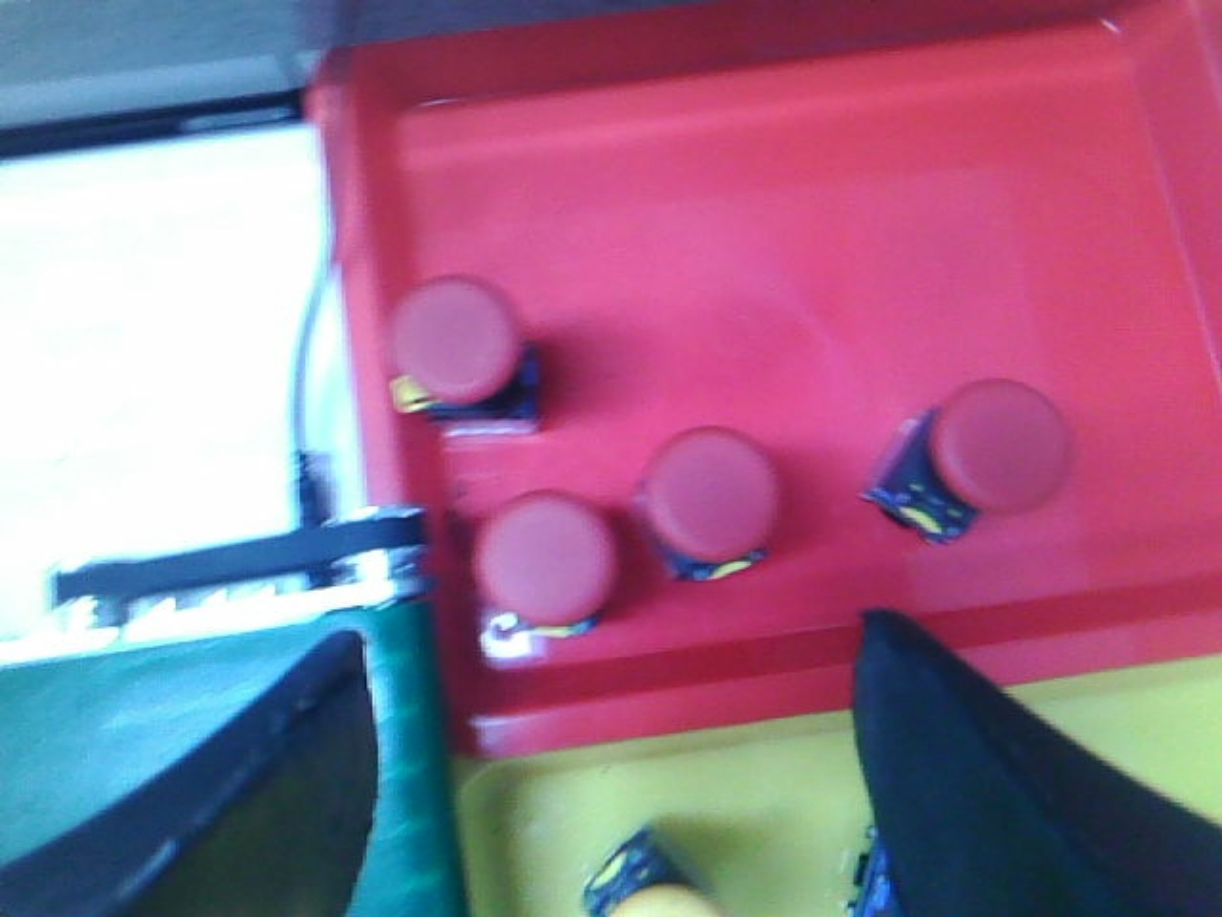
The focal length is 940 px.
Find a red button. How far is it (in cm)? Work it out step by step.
Position in the image: (999, 447)
Endpoints: (930, 445), (1070, 445)
Size in pixels = 1070 - 930 = 140 px
Real size ≈ 3.7 cm
Depth = focal length * real size / size in pixels = 940 * 3.7 / 140 = 24.8 cm
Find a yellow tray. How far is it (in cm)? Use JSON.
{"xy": [760, 801], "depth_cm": 31.9}
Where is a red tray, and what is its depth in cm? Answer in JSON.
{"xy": [778, 220], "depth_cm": 35.5}
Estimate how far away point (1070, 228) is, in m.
0.357
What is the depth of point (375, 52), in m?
0.321
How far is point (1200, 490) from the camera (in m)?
0.338
